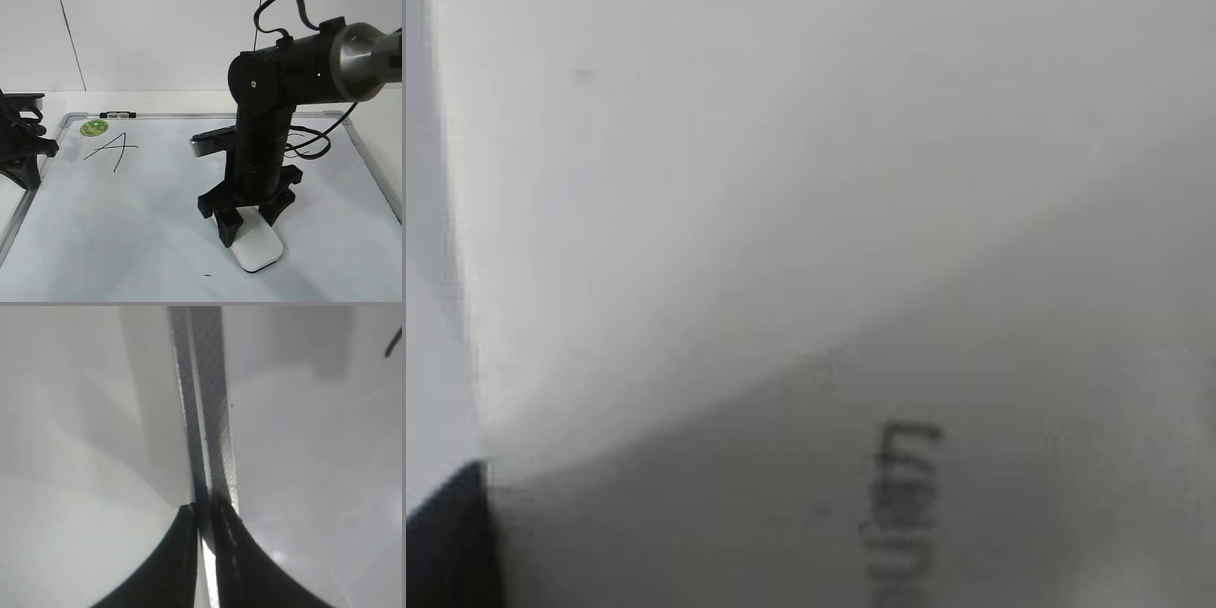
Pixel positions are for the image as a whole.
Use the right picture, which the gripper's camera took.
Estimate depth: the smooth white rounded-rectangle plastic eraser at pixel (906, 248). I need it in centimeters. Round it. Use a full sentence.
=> The camera sees the smooth white rounded-rectangle plastic eraser at pixel (906, 248) at a depth of 9 centimeters.
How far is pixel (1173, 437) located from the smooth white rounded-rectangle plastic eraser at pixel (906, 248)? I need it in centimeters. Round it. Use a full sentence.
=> Between pixel (1173, 437) and the smooth white rounded-rectangle plastic eraser at pixel (906, 248), the distance is 2 centimeters.
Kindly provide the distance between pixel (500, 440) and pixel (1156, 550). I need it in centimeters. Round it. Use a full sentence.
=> Pixel (500, 440) and pixel (1156, 550) are 5 centimeters apart.
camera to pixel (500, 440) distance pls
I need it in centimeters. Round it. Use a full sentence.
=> The distance between the lens and pixel (500, 440) is 10 centimeters.
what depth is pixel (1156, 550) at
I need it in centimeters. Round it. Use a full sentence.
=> The depth of pixel (1156, 550) is 10 centimeters.
